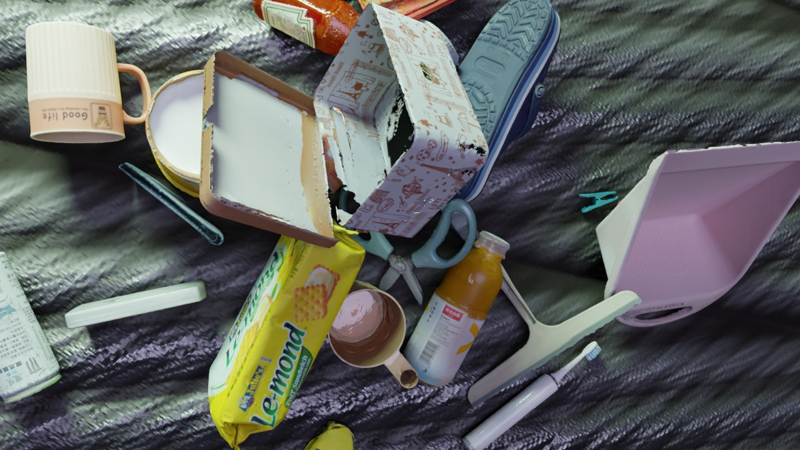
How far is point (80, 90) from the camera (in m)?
0.55
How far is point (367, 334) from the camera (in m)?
0.61
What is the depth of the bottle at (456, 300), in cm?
67.5
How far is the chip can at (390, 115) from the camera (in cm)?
65.8
